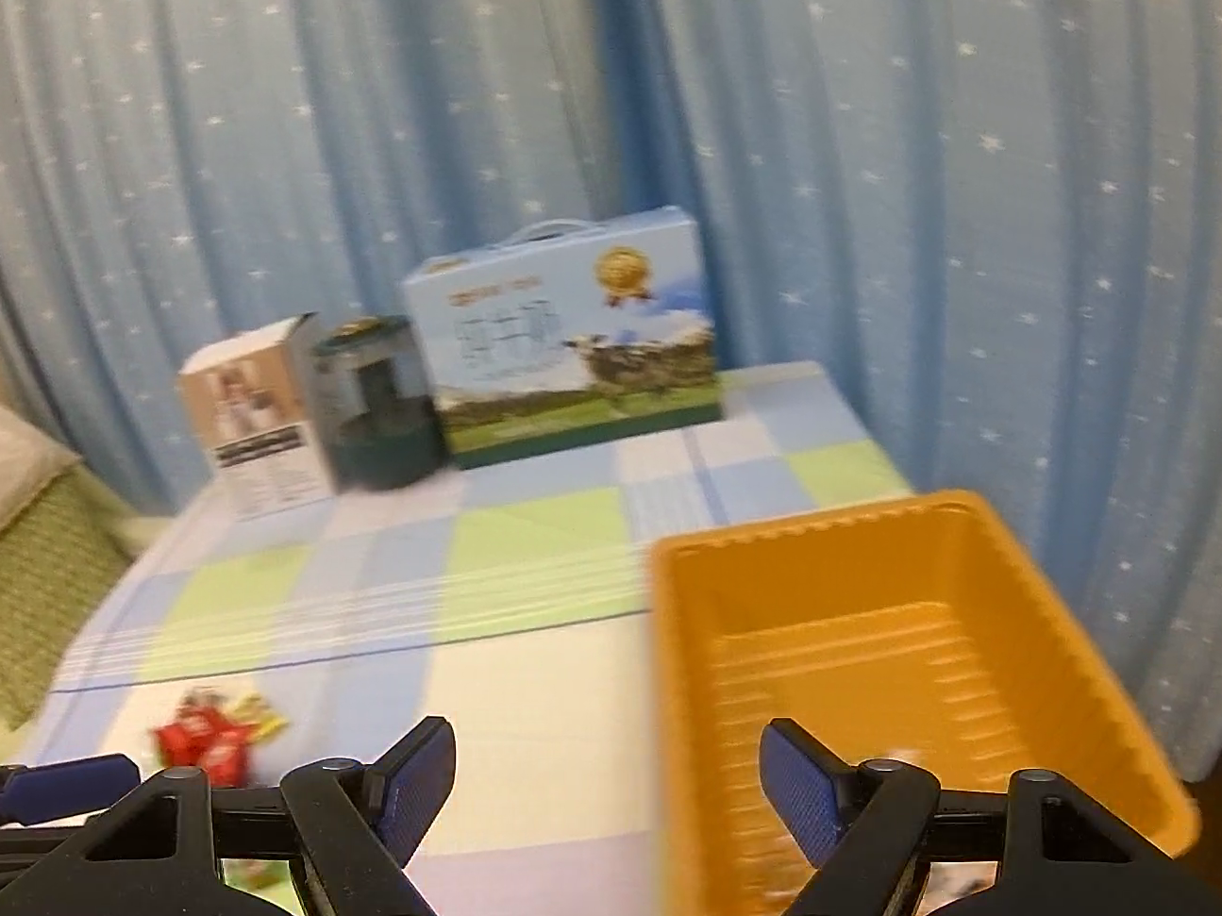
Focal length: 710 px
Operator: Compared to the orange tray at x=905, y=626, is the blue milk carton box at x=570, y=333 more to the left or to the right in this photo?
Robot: left
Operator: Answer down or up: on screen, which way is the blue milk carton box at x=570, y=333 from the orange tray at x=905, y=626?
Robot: up
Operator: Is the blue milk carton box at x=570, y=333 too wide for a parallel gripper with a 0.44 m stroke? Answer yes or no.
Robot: no
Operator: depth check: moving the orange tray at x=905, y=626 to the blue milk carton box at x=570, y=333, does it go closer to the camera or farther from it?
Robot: farther
